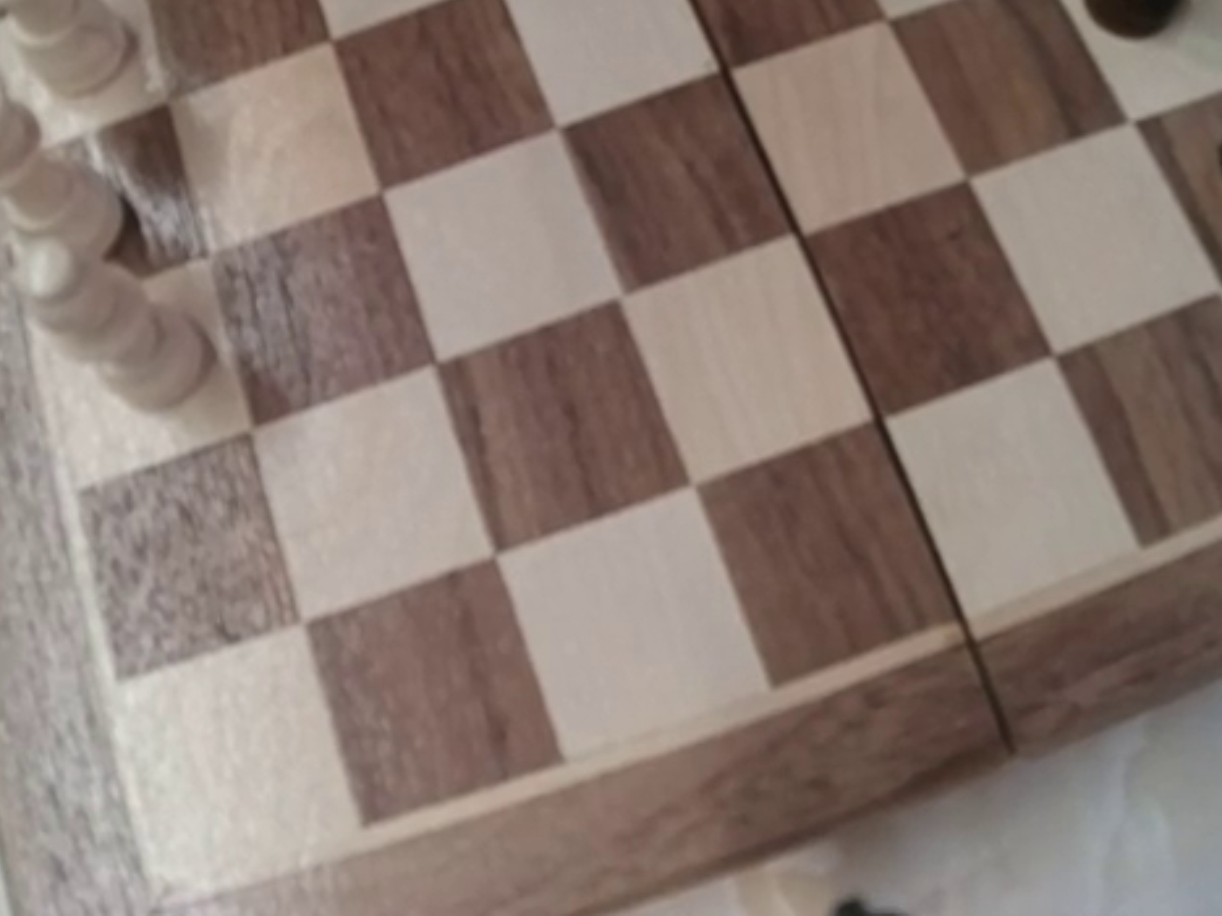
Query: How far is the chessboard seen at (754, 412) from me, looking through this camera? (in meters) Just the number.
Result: 0.191
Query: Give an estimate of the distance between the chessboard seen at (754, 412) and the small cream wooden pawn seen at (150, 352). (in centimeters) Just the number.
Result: 8.8
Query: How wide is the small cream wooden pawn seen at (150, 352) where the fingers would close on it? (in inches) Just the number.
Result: 0.5
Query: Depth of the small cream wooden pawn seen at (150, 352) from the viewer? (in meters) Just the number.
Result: 0.192
